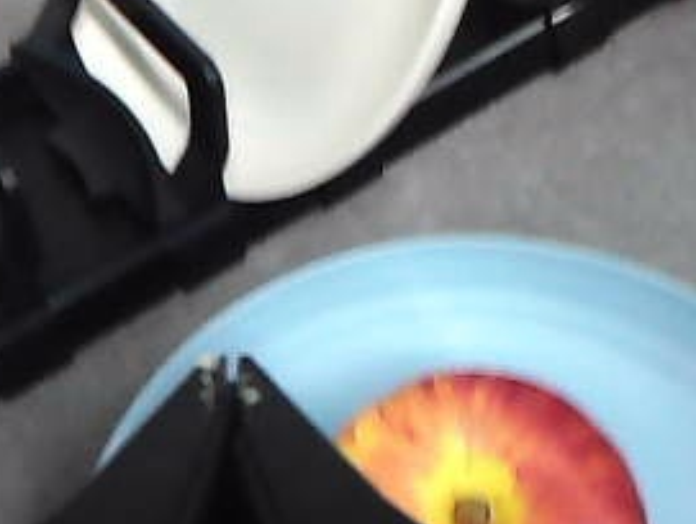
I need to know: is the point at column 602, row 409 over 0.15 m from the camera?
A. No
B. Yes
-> B. Yes
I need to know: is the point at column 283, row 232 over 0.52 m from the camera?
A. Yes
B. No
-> B. No
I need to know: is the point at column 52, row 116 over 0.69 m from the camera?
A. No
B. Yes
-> A. No
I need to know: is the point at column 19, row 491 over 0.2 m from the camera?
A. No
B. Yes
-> B. Yes
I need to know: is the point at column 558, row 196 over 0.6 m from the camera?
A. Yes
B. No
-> B. No
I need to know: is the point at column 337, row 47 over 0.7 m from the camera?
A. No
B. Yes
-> A. No
